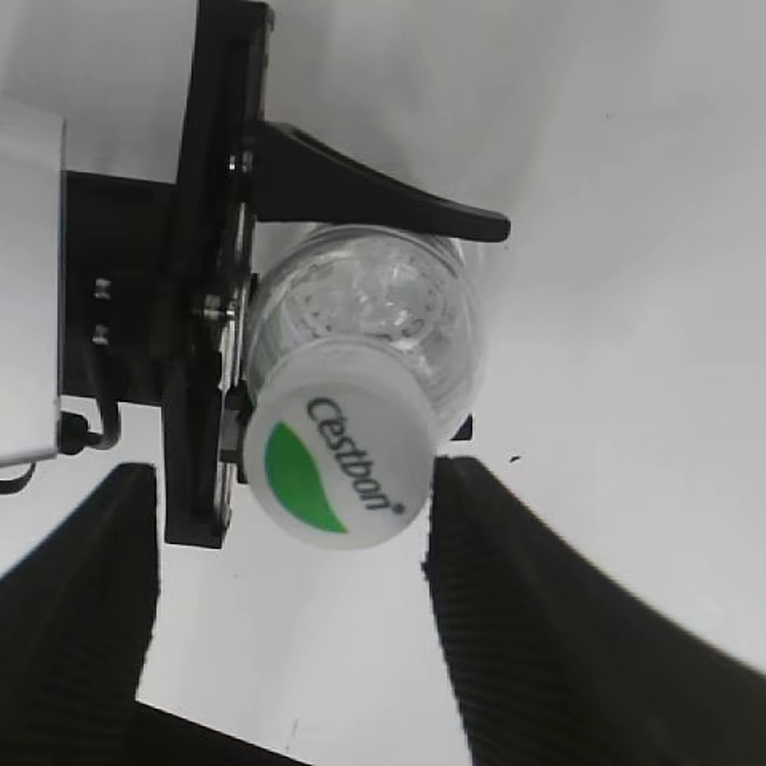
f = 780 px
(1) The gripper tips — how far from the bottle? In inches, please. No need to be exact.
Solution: 1 inch.
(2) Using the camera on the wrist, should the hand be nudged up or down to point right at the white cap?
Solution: Up.
